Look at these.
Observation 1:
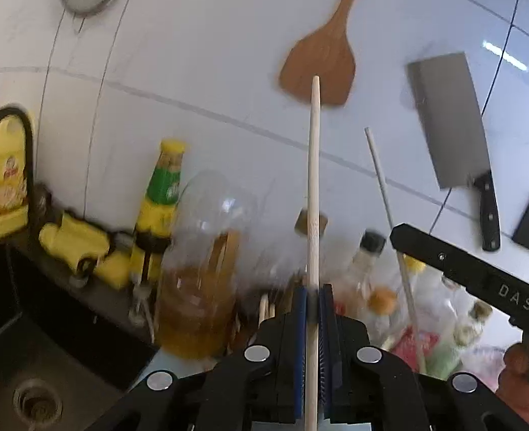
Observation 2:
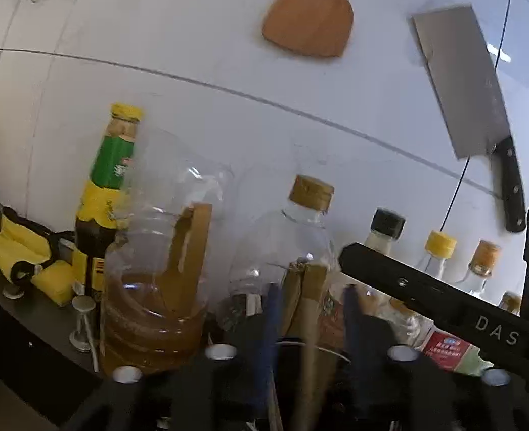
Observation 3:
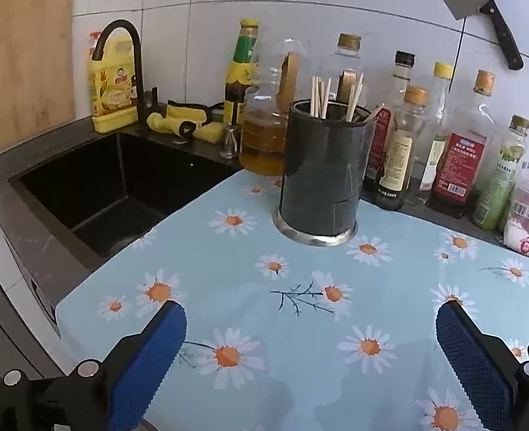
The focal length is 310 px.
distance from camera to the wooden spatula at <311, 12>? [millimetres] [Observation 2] 289 millimetres.
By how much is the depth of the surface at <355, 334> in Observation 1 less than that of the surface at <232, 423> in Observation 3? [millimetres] 114 millimetres.
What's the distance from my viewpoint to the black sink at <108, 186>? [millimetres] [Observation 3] 743 millimetres.
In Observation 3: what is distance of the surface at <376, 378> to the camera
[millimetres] 236 millimetres.
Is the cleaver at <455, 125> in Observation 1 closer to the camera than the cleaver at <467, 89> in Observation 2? No.
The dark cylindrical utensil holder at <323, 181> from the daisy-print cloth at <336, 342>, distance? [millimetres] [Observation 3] 179 millimetres.
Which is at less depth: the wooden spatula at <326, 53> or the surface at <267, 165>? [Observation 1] The wooden spatula at <326, 53>.
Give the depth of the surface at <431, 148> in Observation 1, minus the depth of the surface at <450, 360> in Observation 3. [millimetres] 277 millimetres.
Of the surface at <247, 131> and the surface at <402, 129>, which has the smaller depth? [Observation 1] The surface at <402, 129>.
